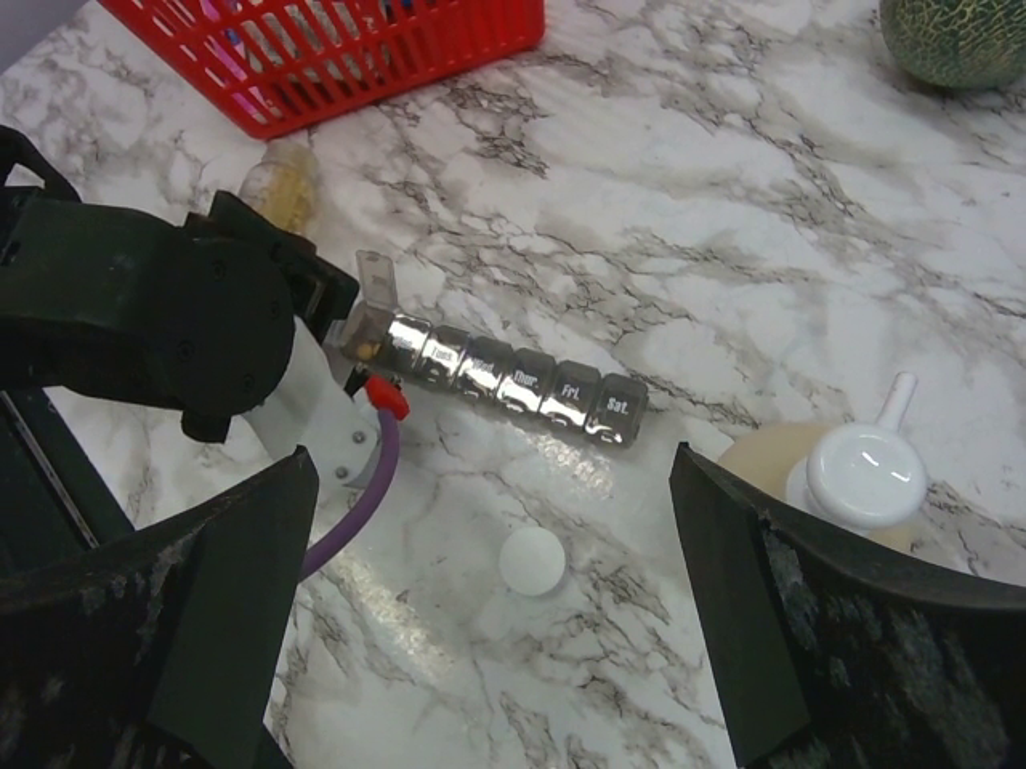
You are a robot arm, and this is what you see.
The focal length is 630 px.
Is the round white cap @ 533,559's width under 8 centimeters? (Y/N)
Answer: Y
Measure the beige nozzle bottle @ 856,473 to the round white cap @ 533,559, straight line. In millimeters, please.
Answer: 219 millimeters
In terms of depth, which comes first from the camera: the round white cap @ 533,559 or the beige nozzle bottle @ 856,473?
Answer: the beige nozzle bottle
